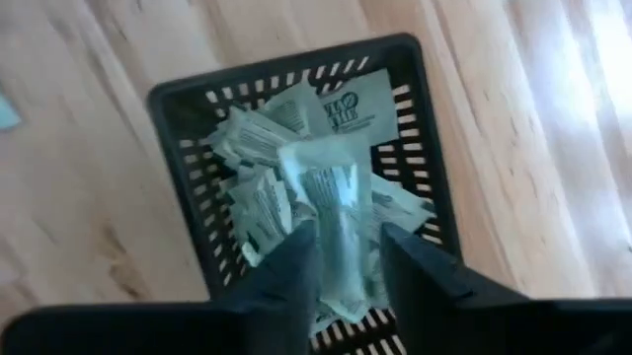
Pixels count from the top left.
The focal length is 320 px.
Euclidean the surface at <42, 25>–the surface at <196, 154>:
10 centimeters
distance between the surface at <494, 268> and the surface at <544, 190>:
6 centimeters
measured depth of the surface at <599, 20>:
22 centimeters
